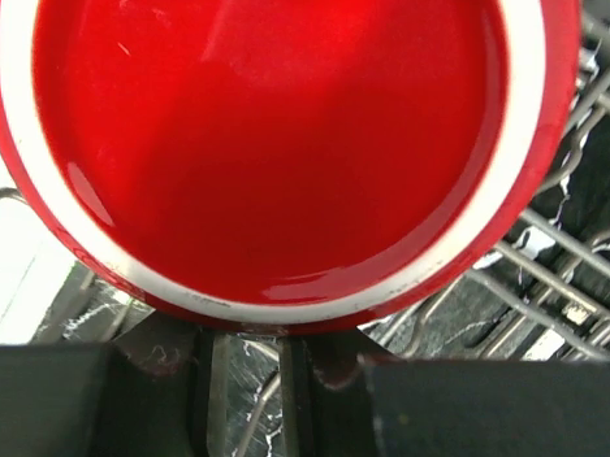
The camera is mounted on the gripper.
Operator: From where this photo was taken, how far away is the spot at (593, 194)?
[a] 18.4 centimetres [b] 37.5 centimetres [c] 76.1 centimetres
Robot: a
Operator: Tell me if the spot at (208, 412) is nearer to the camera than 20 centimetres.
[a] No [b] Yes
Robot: b
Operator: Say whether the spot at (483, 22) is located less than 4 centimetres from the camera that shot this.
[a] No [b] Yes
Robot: a
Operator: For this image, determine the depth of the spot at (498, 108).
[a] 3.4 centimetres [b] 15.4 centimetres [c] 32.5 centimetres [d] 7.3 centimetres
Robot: d
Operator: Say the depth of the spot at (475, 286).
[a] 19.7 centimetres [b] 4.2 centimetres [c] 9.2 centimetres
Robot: a
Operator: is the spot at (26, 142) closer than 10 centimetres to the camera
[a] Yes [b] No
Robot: a
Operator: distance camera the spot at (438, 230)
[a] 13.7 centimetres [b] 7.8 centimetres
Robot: b
